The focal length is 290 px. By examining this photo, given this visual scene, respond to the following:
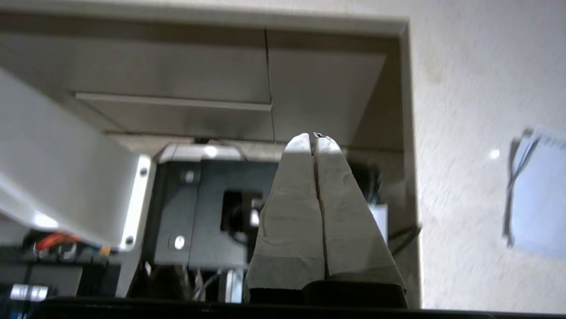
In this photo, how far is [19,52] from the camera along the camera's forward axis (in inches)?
22.43

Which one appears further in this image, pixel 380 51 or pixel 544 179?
pixel 380 51

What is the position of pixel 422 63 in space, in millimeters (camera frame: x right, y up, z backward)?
(204, 143, -411)

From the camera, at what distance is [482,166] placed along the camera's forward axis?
14.75 inches

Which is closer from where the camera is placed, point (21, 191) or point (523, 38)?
point (21, 191)

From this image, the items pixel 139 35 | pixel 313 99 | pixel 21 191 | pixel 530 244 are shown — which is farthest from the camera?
pixel 313 99

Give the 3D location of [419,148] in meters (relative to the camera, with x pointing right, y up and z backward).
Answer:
(0.184, 0.017, -0.379)

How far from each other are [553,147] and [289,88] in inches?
19.30

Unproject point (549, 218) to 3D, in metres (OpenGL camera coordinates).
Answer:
(0.339, -0.071, -0.355)

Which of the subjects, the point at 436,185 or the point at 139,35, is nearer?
the point at 436,185

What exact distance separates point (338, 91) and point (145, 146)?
0.763 meters

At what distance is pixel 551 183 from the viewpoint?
1.194ft

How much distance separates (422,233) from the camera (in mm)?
357

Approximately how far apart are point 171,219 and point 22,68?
57.3 centimetres

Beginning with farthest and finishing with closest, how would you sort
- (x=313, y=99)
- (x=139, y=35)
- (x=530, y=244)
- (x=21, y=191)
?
(x=313, y=99), (x=139, y=35), (x=530, y=244), (x=21, y=191)

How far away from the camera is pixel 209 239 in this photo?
38.2 centimetres

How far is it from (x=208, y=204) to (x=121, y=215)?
0.110 metres

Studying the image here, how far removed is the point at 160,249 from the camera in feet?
1.232

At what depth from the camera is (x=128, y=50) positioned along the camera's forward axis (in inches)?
21.96

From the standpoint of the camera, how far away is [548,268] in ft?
1.134

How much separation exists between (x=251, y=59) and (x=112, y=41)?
0.850ft

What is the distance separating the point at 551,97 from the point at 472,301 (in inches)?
11.72

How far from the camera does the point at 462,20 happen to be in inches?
16.39
